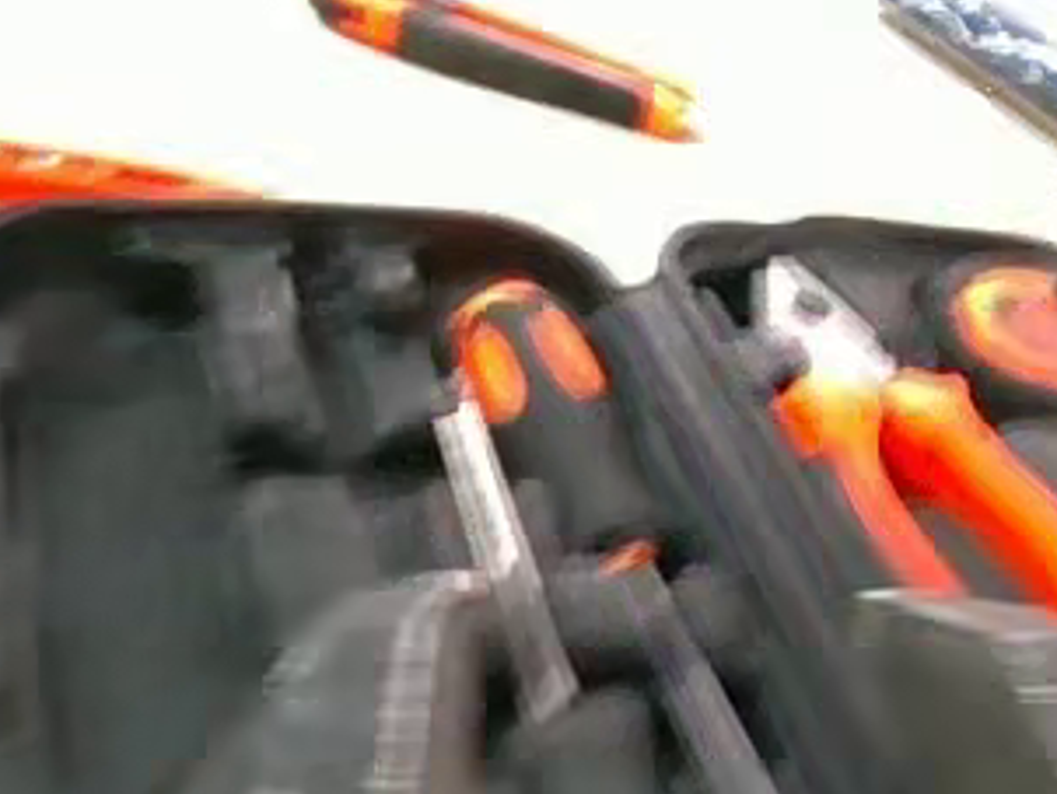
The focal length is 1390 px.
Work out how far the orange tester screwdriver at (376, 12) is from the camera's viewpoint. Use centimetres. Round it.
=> roughly 44 centimetres
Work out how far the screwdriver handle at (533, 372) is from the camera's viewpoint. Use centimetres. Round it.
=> roughly 28 centimetres
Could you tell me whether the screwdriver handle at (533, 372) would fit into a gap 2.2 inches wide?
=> yes
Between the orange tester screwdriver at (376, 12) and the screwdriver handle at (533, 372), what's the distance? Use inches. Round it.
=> roughly 9 inches
